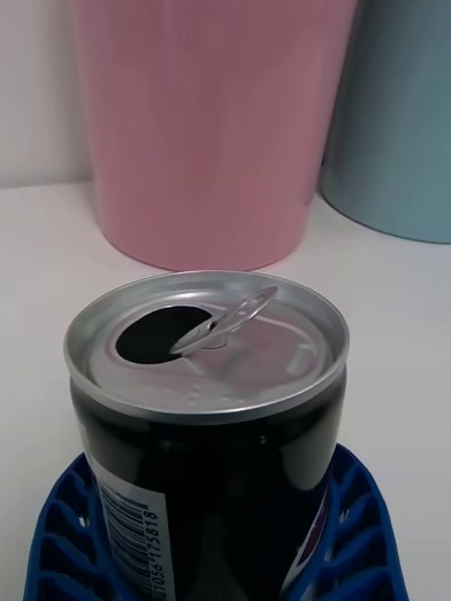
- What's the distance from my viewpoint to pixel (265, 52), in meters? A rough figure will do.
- Approximately 0.21 meters.
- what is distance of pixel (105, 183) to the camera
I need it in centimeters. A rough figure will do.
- Approximately 27 centimeters.
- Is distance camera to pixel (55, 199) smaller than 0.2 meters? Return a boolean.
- False
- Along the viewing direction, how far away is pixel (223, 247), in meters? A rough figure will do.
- Approximately 0.27 meters.
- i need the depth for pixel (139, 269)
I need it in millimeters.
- Approximately 281 millimeters.
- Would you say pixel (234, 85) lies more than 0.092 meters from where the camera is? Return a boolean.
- True
